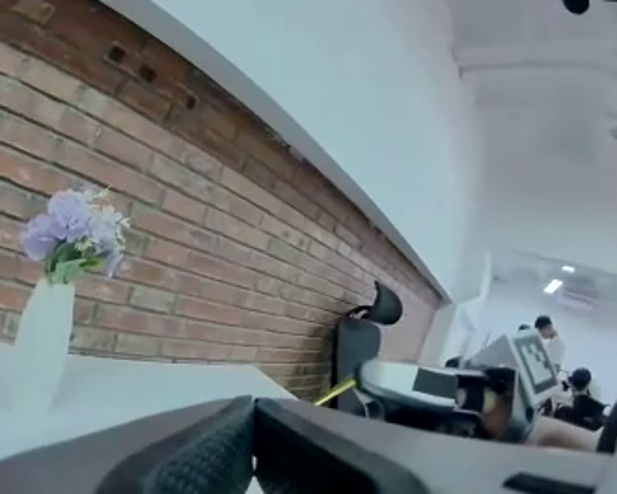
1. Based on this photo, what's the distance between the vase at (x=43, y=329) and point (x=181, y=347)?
45.2cm
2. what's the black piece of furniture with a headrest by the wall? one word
chair
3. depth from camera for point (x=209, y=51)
46.7cm
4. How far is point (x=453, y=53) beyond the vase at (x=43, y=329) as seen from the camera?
142.1cm
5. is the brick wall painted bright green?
no, the bricks are reddish brown.
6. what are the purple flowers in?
a white vase
